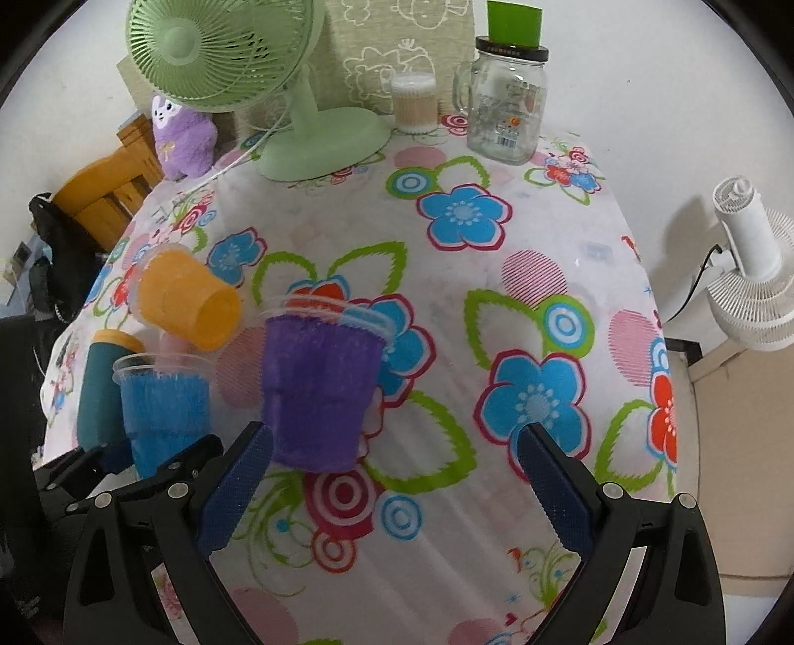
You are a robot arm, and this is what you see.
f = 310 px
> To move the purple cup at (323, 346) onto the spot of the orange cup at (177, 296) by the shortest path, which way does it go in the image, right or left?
left
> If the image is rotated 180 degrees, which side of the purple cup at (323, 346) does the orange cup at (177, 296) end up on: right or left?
right
